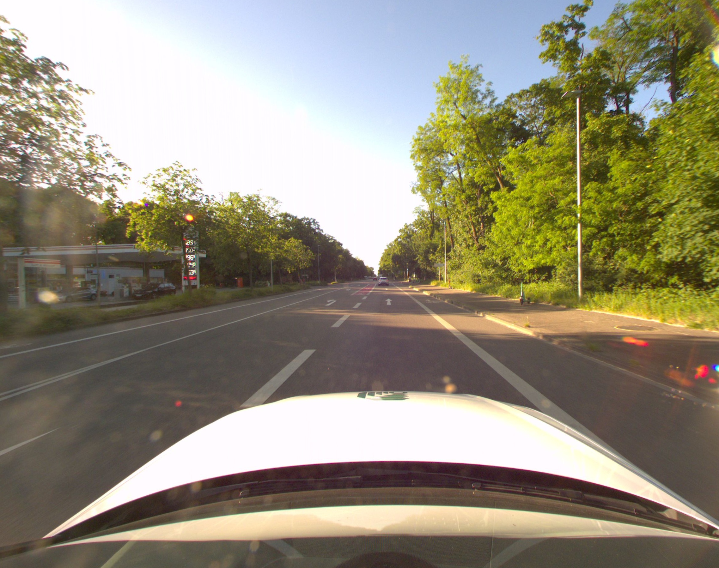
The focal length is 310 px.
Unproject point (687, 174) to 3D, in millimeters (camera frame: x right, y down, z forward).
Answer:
(8696, -2857, 7486)

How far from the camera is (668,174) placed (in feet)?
24.9

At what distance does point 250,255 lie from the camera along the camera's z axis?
33.1 metres

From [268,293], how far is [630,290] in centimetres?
3081

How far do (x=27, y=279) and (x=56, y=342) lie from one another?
40534 millimetres

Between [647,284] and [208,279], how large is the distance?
7199 centimetres

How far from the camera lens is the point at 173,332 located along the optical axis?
9705mm

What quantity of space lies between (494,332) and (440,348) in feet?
8.42

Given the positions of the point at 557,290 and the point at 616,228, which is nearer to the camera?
the point at 616,228

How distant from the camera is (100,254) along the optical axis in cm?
3068

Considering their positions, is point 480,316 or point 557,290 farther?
point 557,290

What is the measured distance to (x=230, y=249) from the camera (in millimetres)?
31193

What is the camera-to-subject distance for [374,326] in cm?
949

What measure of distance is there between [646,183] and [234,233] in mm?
29887

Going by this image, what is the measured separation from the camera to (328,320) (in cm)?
1126

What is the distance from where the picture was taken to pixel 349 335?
27.0 ft

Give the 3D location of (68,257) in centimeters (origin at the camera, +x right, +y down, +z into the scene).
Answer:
(-2817, -260, 3166)

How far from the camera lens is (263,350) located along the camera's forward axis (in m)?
6.77

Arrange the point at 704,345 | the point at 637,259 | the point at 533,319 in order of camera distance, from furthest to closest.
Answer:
the point at 637,259 > the point at 533,319 > the point at 704,345

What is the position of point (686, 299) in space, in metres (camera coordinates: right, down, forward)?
(9.89, 0.46, 8.66)

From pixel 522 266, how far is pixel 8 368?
72.1ft

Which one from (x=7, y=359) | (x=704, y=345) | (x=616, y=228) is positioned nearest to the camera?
(x=704, y=345)

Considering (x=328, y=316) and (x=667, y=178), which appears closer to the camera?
(x=667, y=178)
